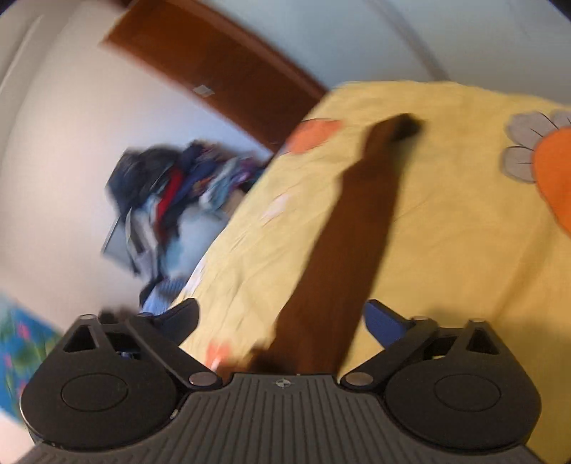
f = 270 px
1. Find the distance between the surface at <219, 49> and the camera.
From the viewpoint of this photo, the surface at <219, 49> is 1757 mm away.
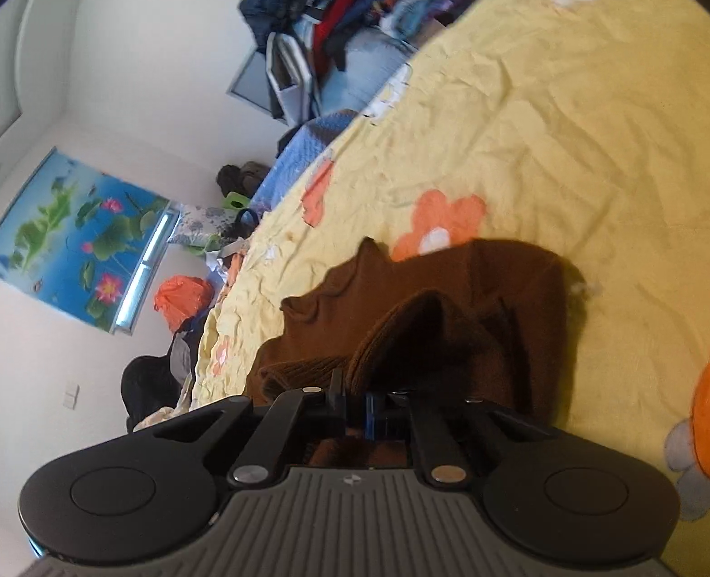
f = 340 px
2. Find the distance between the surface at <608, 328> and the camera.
From the viewpoint of this photo, the surface at <608, 328> is 107 mm away.
